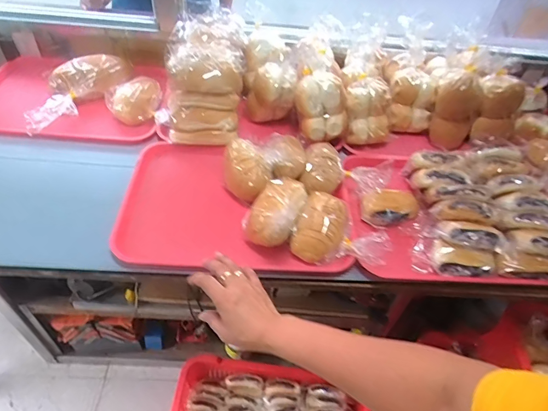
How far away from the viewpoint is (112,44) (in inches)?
38.42

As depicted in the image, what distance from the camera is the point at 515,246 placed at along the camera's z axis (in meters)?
0.656

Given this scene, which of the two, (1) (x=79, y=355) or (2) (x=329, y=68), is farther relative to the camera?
(1) (x=79, y=355)

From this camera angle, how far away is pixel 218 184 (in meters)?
0.752

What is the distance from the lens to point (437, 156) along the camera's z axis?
73.4cm

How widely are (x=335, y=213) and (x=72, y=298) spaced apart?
70.0 cm

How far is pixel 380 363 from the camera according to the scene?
382 mm

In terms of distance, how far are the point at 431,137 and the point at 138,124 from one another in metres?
0.683

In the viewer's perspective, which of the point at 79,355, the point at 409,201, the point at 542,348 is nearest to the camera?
the point at 409,201

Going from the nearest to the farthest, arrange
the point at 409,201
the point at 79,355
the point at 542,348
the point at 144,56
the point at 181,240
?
the point at 181,240 → the point at 409,201 → the point at 542,348 → the point at 144,56 → the point at 79,355

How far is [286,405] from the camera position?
1.013 meters

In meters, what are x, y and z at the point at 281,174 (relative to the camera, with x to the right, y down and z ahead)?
(0.013, -0.055, 0.679)

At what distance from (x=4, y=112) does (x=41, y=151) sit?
255 mm

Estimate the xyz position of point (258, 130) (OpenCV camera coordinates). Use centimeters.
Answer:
(-3.6, -17.3, 87.8)

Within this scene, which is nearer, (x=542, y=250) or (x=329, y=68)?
(x=542, y=250)

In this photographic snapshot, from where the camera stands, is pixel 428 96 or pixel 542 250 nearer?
pixel 542 250

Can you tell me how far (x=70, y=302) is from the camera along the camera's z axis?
946mm

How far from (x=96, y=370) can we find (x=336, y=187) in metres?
0.982

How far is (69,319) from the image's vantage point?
3.367 ft

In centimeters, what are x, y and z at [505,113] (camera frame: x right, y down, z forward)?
(50.6, -20.1, 83.2)

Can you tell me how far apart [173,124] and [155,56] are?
30.1 cm

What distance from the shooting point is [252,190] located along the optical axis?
70.0 cm

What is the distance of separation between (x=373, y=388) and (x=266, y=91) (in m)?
0.648
